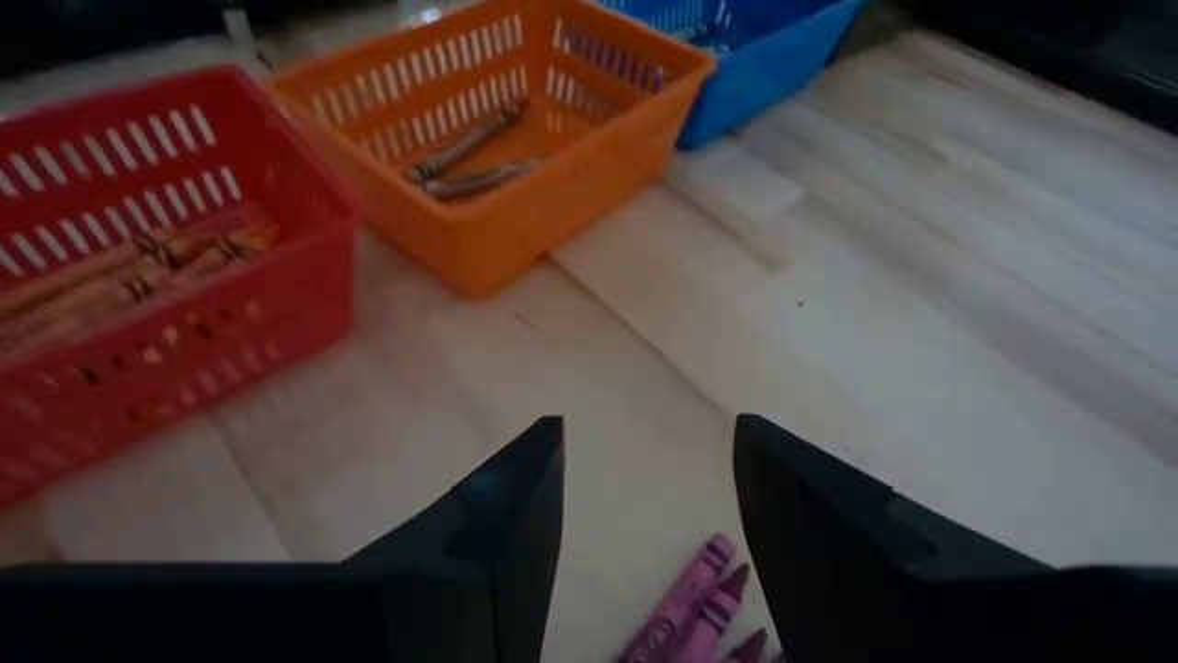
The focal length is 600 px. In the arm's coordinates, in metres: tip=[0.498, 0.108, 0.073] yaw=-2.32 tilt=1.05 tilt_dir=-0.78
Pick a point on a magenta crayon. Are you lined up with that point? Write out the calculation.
Magenta crayon: pixel (659, 634)
Where the gripper would land, going straight down: (615, 579)
Offset right in the image ≈ 0.012 m
Offset up in the image ≈ -0.015 m
Image right, in the arm's axes = (cos(yaw), sin(yaw)) = (cos(-2.32), sin(-2.32)) = (-0.681, -0.732)
Image up, in the arm's axes = (-sin(yaw), cos(yaw)) = (0.732, -0.681)
Move = offset right * image right + offset up * image up = 0.012 * (-0.681, -0.732) + (-0.015) * (0.732, -0.681) = (-0.019, 0.001) m
New position = tip + move = (0.498, 0.108) + (-0.019, 0.001) = (0.479, 0.109) m
Distance to move = sqrt((-0.019)^2 + 0.001^2) = 0.019 m
Lined up (within 0.02 m)? 0.019 < 0.02, so yes
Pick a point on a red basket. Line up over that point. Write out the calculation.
Red basket: pixel (173, 153)
Where the gripper would land, going straight down: (615, 579)
Offset right in the image ≈ -0.170 m
Offset up in the image ≈ 0.141 m
Image right, in the arm's axes = (cos(yaw), sin(yaw)) = (cos(-2.32), sin(-2.32)) = (-0.681, -0.732)
Image up, in the arm's axes = (-sin(yaw), cos(yaw)) = (0.732, -0.681)
Move = offset right * image right + offset up * image up = -0.170 * (-0.681, -0.732) + 0.141 * (0.732, -0.681) = (0.219, 0.028) m
New position = tip + move = (0.498, 0.108) + (0.219, 0.028) = (0.717, 0.136) m
Distance to move = sqrt(0.219^2 + 0.028^2) = 0.221 m
Lined up already (within 0.02 m)? 0.221 >= 0.02, so no
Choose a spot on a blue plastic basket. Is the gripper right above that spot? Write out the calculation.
Blue plastic basket: pixel (796, 35)
Where the gripper would land, going straight down: (615, 579)
Offset right in the image ≈ 0.092 m
Offset up in the image ≈ 0.252 m
Image right, in the arm's axes = (cos(yaw), sin(yaw)) = (cos(-2.32), sin(-2.32)) = (-0.681, -0.732)
Image up, in the arm's axes = (-sin(yaw), cos(yaw)) = (0.732, -0.681)
Move = offset right * image right + offset up * image up = 0.092 * (-0.681, -0.732) + 0.252 * (0.732, -0.681) = (0.122, -0.239) m
New position = tip + move = (0.498, 0.108) + (0.122, -0.239) = (0.620, -0.131) m
Distance to move = sqrt(0.122^2 + (-0.239)^2) = 0.268 m
Lined up (within 0.02 m)? 0.268 >= 0.02, so no
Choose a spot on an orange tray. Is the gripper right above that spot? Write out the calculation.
Orange tray: pixel (387, 98)
Where the gripper would land, going straight down: (615, 579)
Offset right in the image ≈ -0.099 m
Offset up in the image ≈ 0.188 m
Image right, in the arm's axes = (cos(yaw), sin(yaw)) = (cos(-2.32), sin(-2.32)) = (-0.681, -0.732)
Image up, in the arm's axes = (-sin(yaw), cos(yaw)) = (0.732, -0.681)
Move = offset right * image right + offset up * image up = -0.099 * (-0.681, -0.732) + 0.188 * (0.732, -0.681) = (0.205, -0.056) m
New position = tip + move = (0.498, 0.108) + (0.205, -0.056) = (0.703, 0.052) m
Distance to move = sqrt(0.205^2 + (-0.056)^2) = 0.213 m
Lined up (within 0.02 m)? 0.213 >= 0.02, so no
